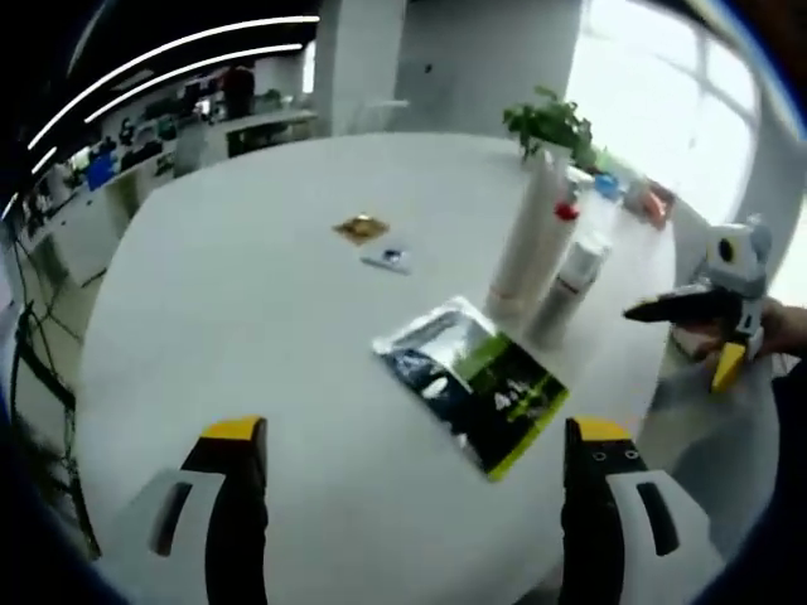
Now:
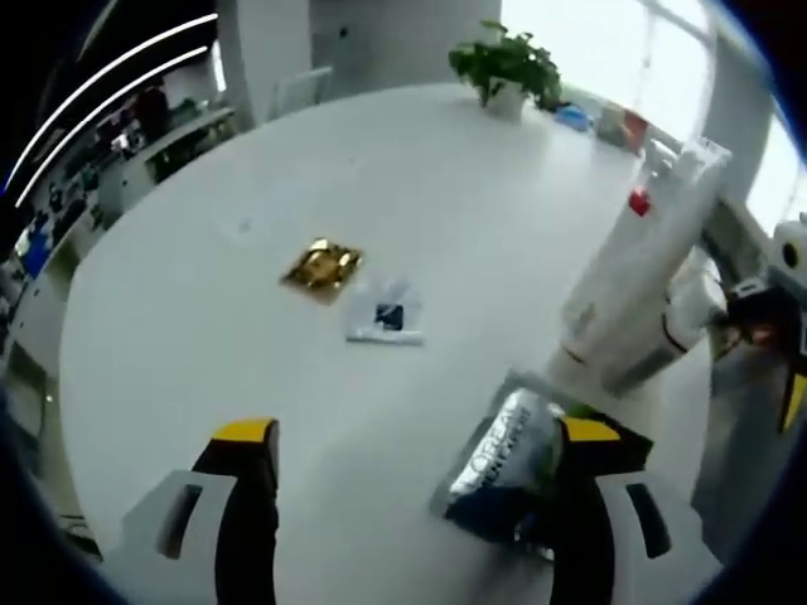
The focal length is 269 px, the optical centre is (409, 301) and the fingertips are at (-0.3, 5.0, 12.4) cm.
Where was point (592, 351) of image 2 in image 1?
[508, 288]
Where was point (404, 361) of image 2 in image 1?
[392, 277]
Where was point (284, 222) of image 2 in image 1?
[340, 199]
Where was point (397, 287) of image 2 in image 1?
[403, 246]
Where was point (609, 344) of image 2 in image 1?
[522, 287]
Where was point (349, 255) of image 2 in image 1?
[382, 225]
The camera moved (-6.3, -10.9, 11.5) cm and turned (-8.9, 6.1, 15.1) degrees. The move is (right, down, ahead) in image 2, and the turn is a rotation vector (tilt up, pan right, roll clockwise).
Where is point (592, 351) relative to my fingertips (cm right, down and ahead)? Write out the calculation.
Same point in image 1: (508, 288)
Lens distortion: too large to triangulate
Depth by eye ≈ 14.3 cm
Right of the camera ≈ 11.8 cm
Down from the camera ≈ 3.2 cm
From the fingertips = (right, down, depth) - fingertips = (11.8, 3.2, 14.3) - (-0.3, 5.0, 12.4) = (12.1, -1.8, 1.9) cm
Between the fingers? no
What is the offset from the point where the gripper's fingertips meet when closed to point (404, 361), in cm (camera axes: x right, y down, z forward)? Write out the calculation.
Same point in image 1: (392, 277)
Lens distortion: small
Without the rotation = (392, 277) rotated by (8.9, -6.1, -15.1) degrees = (351, 243)
Parallax in y = 243 - 361 = -118 px
Pixels from centre = 243 - 301 = -58 px
Depth = (focal length · move down - pixels from centre · move ahead) / parallax = (269 · (-10.9) - (-58) · 11.5) / (-118) = (-2932.1 - (-667)) / (-118) = -2265.1 / (-118) = 19.2 cm
Right of the camera = (x - centre x) · depth / focal length = (404 - 409) · 19.2 / 269 = -0.4 cm
Down from the camera = (y - centre y) · depth / focal length = (361 - 301) · 19.2 / 269 = 4.3 cm
From the fingertips = (right, down, depth) - fingertips = (-0.4, 4.3, 19.2) - (-0.3, 5.0, 12.4) = (-0.1, -0.7, 6.8) cm
Between the fingers? no
